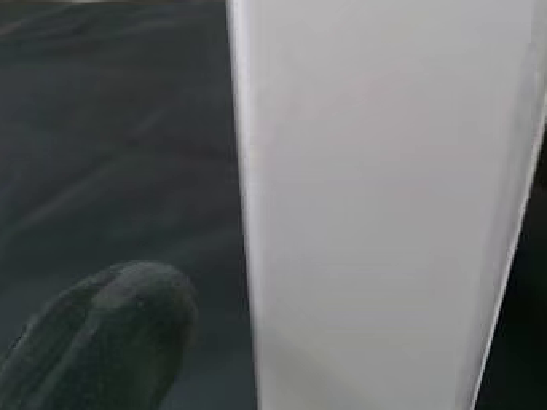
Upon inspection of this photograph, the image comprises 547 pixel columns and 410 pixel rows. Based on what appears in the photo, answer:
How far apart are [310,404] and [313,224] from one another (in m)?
0.036

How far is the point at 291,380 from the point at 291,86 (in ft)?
0.166

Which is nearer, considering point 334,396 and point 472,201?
point 472,201

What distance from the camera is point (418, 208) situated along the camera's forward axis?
7.4 cm

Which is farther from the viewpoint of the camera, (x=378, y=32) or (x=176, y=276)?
(x=176, y=276)

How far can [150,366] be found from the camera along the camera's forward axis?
0.081m

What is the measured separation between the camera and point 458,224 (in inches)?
2.93

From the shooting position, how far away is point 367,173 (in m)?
0.074

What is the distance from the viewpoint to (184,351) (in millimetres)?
94

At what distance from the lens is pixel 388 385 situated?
9.4 cm

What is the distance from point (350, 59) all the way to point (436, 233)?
2.3 cm

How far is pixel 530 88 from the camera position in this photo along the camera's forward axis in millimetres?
68

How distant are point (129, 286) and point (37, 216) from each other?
226 mm

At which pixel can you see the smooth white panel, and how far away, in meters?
[373,158], 0.072 meters

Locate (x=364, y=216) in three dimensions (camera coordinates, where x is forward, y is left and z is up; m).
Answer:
(0.078, -0.011, -0.001)

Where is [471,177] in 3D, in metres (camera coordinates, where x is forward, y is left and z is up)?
(0.071, -0.022, 0.003)

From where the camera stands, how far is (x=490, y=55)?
6.3cm
